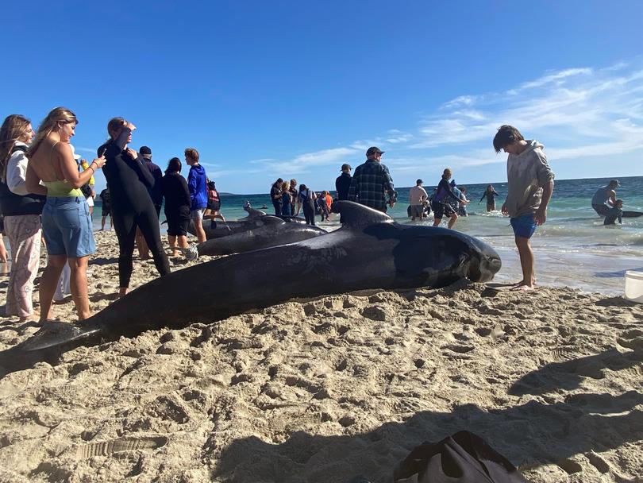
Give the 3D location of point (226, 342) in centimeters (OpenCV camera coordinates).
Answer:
(-83, 89, 396)

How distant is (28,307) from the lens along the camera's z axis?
15.3 feet

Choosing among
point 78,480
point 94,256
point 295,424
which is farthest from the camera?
point 94,256

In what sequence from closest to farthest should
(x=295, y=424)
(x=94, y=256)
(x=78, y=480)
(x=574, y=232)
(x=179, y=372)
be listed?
1. (x=78, y=480)
2. (x=295, y=424)
3. (x=179, y=372)
4. (x=94, y=256)
5. (x=574, y=232)

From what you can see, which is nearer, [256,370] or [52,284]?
[256,370]

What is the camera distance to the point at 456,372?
129 inches

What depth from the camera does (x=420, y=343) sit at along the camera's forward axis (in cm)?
389

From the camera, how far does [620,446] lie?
7.79ft

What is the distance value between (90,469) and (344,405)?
1.40 m

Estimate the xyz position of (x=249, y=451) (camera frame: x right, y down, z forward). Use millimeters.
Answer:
(-372, 1089, 2340)

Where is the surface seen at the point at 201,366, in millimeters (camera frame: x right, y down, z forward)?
(-919, 955, 3447)

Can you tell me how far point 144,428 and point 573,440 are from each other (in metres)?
2.37

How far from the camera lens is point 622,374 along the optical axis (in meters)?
3.22

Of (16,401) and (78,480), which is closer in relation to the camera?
(78,480)

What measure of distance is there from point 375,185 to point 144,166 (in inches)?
158

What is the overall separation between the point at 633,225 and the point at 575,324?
14186 millimetres

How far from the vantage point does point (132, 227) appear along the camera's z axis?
513 centimetres

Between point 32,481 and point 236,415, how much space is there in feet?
3.38

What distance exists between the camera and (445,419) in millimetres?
2648

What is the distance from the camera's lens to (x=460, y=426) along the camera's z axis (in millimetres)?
2572

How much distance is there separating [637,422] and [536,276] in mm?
5104

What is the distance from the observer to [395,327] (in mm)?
4316

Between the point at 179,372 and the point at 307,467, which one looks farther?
the point at 179,372
